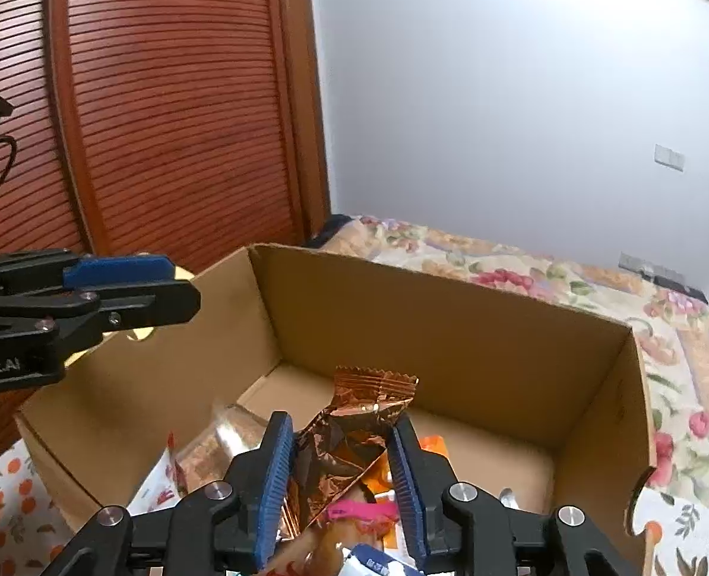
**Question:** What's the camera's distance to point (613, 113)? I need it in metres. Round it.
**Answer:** 1.3 meters.

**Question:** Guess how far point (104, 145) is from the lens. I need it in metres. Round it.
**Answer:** 0.6 meters.

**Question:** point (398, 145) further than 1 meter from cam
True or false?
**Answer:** True.

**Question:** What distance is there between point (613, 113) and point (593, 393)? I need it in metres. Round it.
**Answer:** 1.8 meters.

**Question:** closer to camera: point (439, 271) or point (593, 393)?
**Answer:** Point (593, 393).

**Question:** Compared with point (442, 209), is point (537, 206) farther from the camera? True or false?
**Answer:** False.

